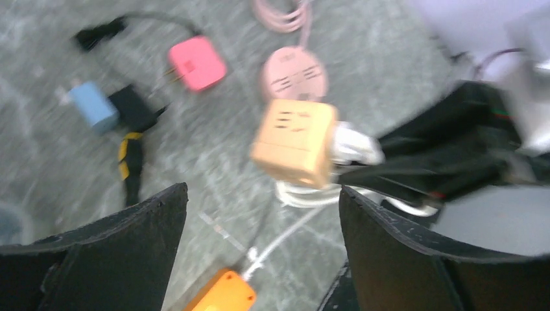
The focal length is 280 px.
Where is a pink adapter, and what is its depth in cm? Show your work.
Location: (196, 63)
Endpoints: (182, 41), (211, 85)
Size in the image = √((211 − 182)² + (85 − 41)²) = 53 px
Physical size ≈ 6.7 cm
Distance from the camera = focal length × physical size / size in the image = 280 × 6.7 / 53 = 35.4 cm
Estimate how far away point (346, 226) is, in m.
0.13
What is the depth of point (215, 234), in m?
0.35
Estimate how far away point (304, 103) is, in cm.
22.1
